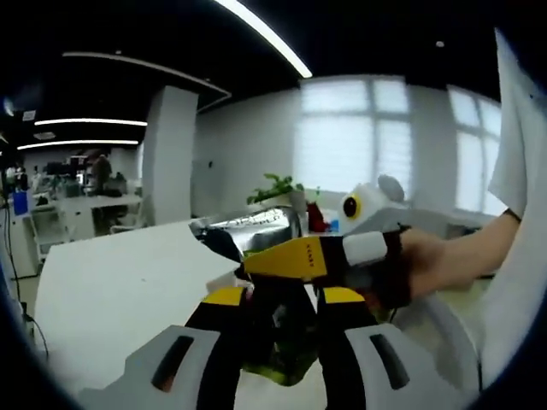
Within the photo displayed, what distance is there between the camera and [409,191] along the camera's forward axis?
74.95 inches

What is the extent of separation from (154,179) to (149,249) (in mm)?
2178

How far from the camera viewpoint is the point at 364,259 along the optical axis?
113 millimetres

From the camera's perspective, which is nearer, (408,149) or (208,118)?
(408,149)

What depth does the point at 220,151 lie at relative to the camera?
10.994ft

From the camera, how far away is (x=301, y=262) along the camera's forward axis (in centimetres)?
11.3

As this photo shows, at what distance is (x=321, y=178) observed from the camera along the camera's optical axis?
249.5 cm

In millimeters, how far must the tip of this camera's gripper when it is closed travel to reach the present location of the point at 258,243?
26

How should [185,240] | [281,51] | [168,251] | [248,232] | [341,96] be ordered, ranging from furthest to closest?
[341,96], [281,51], [185,240], [168,251], [248,232]

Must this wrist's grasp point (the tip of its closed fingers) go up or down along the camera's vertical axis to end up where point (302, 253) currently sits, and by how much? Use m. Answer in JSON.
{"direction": "up", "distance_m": 0.018}

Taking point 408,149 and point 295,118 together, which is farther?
point 295,118

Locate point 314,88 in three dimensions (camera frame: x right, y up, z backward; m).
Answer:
(0.578, 1.804, -2.378)

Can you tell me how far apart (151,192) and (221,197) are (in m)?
1.394

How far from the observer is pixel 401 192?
17.6 cm

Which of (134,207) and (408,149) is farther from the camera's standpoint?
(134,207)

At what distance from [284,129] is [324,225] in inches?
80.76

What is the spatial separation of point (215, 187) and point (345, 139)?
2.553 m

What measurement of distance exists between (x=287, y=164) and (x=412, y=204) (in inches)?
75.45

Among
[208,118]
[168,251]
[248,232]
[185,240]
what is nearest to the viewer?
[248,232]

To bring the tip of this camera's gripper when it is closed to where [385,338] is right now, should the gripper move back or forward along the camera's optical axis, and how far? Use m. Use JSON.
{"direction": "back", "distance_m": 0.078}

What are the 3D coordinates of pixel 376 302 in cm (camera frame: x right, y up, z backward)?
(9.7, -9.7, -13.8)

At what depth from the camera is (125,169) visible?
4.444 m

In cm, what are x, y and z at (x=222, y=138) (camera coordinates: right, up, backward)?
(-107.6, 128.8, -331.5)

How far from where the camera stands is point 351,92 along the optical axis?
2118mm

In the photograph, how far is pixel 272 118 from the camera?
2.773 meters

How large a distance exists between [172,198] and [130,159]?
4.087 metres

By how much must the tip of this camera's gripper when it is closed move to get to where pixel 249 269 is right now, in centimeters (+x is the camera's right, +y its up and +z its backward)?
(-1.6, 0.8, 1.3)
